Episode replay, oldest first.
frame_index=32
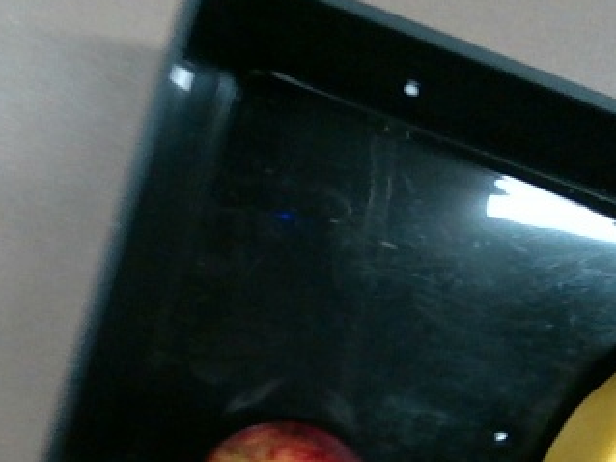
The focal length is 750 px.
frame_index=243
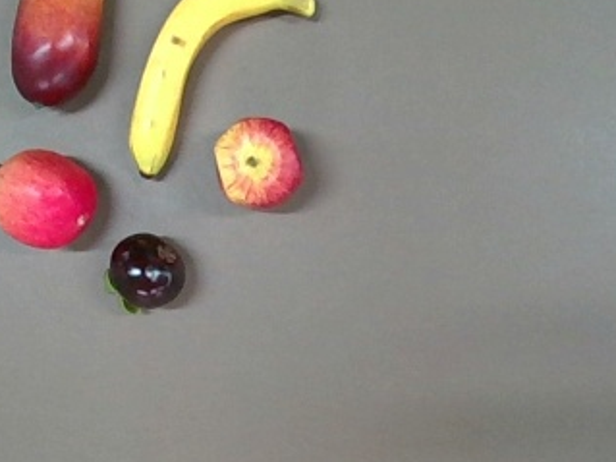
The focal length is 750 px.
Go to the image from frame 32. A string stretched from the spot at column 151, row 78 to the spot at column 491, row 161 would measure 137 mm.
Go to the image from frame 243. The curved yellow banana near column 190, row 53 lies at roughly 596 mm from the camera.
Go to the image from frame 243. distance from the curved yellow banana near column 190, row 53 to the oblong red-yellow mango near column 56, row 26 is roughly 101 mm
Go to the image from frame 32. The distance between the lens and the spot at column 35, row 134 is 299 mm.
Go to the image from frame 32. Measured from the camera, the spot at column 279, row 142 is 301 mm away.
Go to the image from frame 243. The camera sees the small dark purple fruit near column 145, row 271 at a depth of 579 mm.
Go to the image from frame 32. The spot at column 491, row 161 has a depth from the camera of 303 mm.
